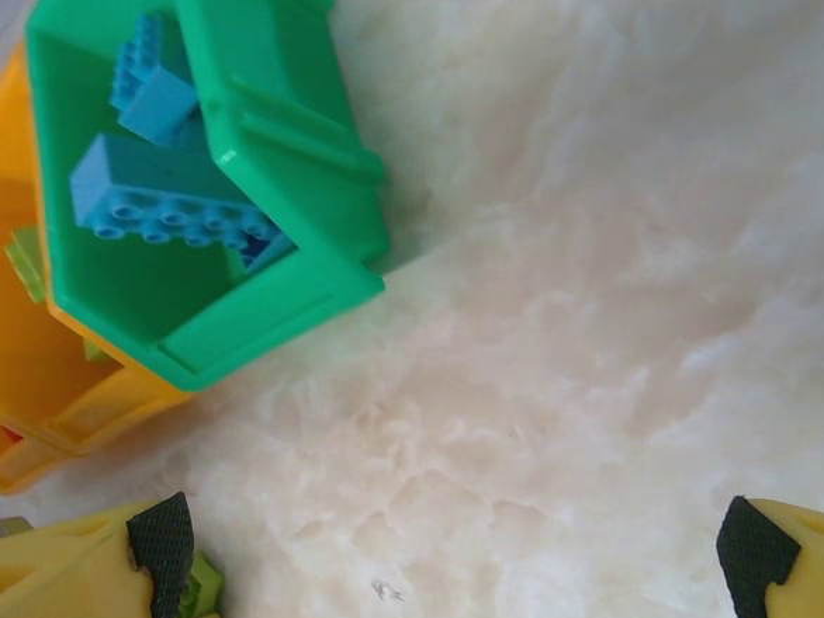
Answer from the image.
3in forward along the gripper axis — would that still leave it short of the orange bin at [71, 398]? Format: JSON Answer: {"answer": true}
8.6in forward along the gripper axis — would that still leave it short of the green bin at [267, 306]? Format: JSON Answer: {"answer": false}
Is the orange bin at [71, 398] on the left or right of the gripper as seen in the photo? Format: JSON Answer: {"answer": "left"}
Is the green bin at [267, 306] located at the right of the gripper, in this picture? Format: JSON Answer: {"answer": false}
